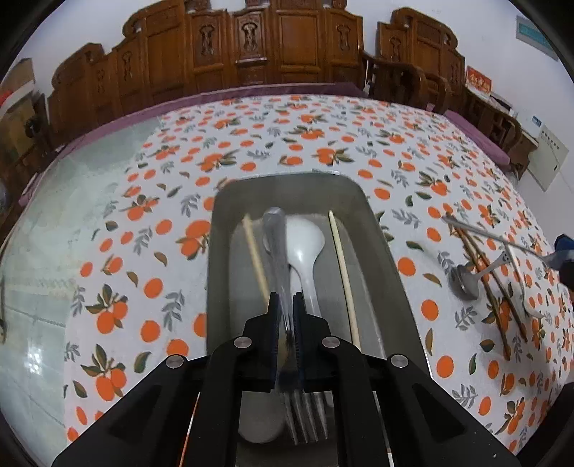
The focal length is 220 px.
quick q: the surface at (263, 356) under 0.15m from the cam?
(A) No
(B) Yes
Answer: B
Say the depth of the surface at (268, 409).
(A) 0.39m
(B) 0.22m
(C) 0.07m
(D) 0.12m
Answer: D
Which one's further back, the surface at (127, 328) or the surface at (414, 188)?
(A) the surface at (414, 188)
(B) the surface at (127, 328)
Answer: A
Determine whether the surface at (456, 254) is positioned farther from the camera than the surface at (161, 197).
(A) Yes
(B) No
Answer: B
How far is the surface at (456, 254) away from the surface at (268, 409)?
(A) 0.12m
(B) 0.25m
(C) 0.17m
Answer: B
